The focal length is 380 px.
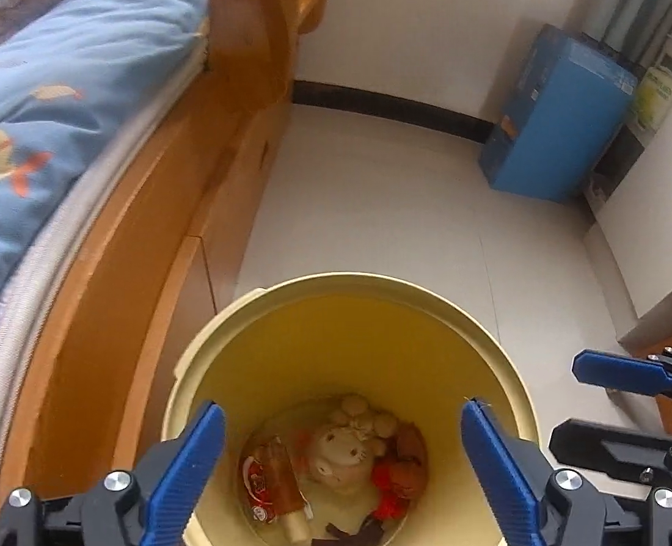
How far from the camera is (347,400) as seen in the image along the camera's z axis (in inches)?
18.42

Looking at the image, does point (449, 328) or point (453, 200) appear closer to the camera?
point (449, 328)

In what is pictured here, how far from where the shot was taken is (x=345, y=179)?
831 millimetres

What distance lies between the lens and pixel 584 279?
2.532 ft

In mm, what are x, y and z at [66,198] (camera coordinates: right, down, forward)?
(-178, -54, 199)

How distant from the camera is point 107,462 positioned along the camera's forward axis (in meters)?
0.21

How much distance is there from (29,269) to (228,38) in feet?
1.05

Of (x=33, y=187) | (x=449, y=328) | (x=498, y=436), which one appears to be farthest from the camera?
(x=449, y=328)

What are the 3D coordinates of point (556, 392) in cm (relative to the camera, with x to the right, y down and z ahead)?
(40.8, 21.2, 58.0)

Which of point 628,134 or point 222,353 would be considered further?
point 628,134

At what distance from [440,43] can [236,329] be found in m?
0.93

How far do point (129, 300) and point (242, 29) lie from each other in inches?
12.01

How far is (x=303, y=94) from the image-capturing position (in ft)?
3.21

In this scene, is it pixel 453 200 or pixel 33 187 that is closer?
pixel 33 187

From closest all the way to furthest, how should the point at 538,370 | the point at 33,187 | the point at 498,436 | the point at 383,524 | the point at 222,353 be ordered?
the point at 498,436
the point at 33,187
the point at 222,353
the point at 383,524
the point at 538,370

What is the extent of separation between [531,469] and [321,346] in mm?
309

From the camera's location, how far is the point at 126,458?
22.5 cm

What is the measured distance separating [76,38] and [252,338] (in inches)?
14.91

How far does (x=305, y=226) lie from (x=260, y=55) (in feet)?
1.28

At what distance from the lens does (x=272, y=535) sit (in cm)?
37.5

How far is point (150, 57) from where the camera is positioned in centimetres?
26.3

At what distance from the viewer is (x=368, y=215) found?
2.522 ft

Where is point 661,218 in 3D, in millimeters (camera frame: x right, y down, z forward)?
(700, -139, 580)
